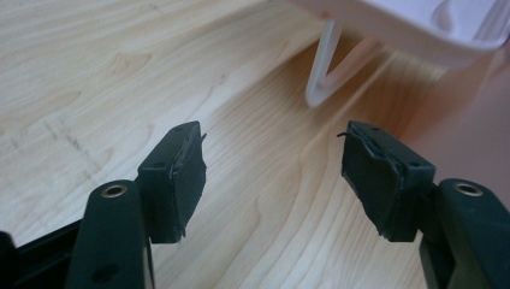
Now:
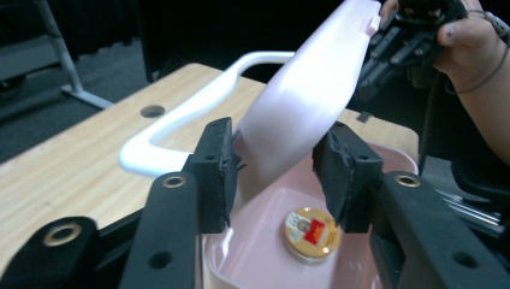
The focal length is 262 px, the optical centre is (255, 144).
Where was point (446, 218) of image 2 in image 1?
on the gripper
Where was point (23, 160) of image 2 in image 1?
out of view
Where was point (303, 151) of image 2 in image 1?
moved
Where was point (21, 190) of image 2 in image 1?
out of view
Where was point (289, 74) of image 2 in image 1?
moved
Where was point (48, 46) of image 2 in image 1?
out of view
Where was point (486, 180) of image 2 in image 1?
out of view
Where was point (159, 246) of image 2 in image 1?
on the gripper
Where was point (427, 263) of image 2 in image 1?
on the gripper
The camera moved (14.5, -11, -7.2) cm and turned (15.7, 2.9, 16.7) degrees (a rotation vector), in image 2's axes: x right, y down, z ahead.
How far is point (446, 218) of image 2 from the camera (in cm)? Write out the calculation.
Same point in image 1: it moves with the camera, so can't triangulate
Estimated depth ≈ 5.8 cm
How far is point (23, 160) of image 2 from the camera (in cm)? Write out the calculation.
Same point in image 1: out of view, so can't triangulate
Estimated depth ≈ 41.5 cm
